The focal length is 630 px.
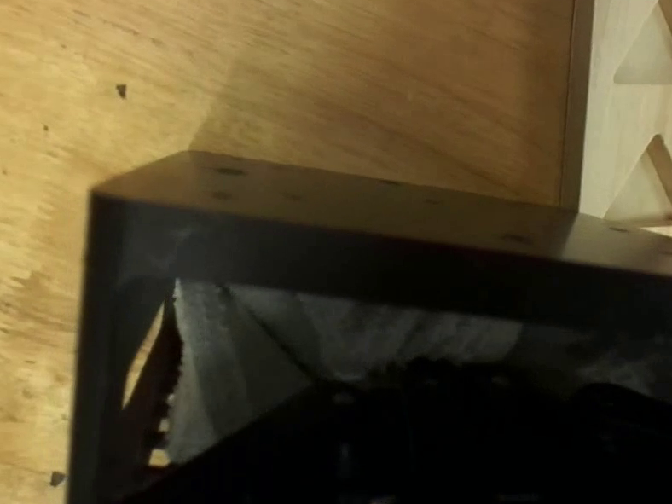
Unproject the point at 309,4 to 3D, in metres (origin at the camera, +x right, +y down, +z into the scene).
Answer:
(-0.009, -0.081, 0.207)

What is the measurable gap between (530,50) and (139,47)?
13.1 centimetres

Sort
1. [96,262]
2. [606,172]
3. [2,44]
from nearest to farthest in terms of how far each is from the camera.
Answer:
1. [96,262]
2. [2,44]
3. [606,172]

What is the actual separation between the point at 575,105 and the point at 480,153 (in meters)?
0.04

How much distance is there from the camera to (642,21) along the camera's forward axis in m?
0.21

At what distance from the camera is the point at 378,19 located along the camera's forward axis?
0.21 m

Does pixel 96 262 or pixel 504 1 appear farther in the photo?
pixel 504 1

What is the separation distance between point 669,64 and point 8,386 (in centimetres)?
25.5

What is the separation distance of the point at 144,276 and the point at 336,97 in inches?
5.71

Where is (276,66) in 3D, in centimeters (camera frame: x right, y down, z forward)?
(-2.0, -6.1, 20.9)

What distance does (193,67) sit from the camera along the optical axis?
20.6 centimetres

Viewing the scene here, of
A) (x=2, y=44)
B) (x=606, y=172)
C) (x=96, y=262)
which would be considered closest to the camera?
(x=96, y=262)

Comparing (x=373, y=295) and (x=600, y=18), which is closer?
(x=373, y=295)

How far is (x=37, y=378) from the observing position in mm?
220

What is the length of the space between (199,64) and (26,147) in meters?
0.06

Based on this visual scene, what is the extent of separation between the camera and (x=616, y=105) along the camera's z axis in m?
0.21

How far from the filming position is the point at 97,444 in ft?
0.30

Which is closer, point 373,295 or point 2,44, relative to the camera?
point 373,295

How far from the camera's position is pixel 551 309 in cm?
8.7

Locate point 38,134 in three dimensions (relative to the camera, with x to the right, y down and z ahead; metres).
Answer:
(-0.098, -0.039, 0.204)

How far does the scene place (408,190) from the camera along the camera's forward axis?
0.19 m

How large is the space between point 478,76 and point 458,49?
0.01 metres

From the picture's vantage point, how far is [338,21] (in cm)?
20.9
